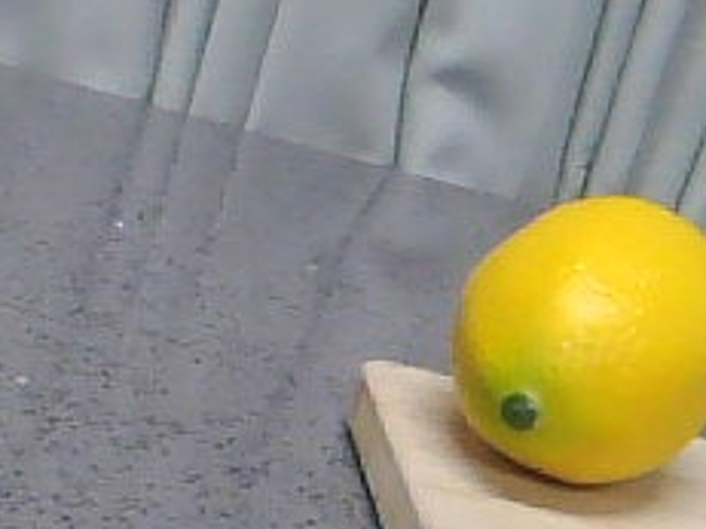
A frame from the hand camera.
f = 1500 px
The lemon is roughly 7 centimetres across.
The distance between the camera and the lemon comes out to 34 centimetres.
